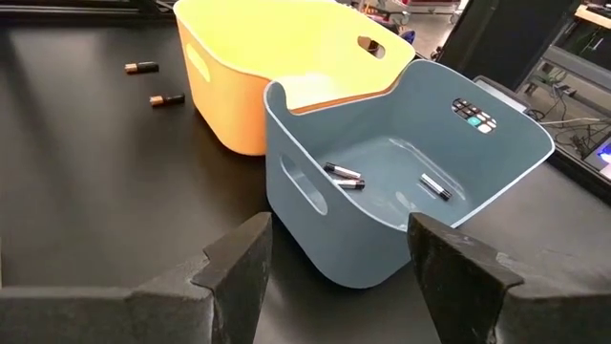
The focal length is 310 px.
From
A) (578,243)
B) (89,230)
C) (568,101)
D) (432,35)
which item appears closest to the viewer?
(89,230)

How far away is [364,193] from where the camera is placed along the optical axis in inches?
14.33

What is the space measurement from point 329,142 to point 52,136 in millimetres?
306

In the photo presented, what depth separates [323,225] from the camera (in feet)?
0.768

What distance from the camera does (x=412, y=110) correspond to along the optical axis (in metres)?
0.416

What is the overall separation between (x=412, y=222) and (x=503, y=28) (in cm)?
173.9

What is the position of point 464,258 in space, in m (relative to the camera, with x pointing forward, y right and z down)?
(0.071, 0.036, 0.020)

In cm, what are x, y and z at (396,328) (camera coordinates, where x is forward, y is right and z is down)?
(27.1, 7.8, 13.6)

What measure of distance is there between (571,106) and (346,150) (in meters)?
3.828

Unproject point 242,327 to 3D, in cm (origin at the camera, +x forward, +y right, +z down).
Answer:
(7.6, -1.6, 3.8)

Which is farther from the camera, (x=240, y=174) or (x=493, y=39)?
(x=493, y=39)

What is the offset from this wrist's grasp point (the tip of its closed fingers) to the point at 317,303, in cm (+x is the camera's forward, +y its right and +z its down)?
(16.1, -0.3, 9.5)

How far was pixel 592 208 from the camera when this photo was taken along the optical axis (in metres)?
0.461

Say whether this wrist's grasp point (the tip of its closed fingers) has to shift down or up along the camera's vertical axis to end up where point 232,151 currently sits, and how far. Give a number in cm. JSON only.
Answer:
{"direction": "up", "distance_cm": 4.5}

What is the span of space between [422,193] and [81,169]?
38.1 centimetres

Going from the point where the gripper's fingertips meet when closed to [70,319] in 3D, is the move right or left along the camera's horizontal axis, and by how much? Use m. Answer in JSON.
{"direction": "left", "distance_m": 0.038}

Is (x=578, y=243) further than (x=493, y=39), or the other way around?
(x=493, y=39)

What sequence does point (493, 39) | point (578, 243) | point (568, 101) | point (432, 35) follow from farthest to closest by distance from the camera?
point (432, 35) → point (568, 101) → point (493, 39) → point (578, 243)

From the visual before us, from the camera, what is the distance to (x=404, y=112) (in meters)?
0.420

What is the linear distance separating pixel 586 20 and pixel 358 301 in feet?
12.251

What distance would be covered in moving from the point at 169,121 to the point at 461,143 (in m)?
0.370

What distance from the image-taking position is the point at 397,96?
0.401 meters

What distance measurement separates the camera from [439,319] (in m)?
0.083

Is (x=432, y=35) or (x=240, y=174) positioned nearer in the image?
(x=240, y=174)

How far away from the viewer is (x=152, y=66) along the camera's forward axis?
17.77 inches

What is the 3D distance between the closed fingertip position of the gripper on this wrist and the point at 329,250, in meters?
0.141

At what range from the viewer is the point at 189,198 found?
0.316m
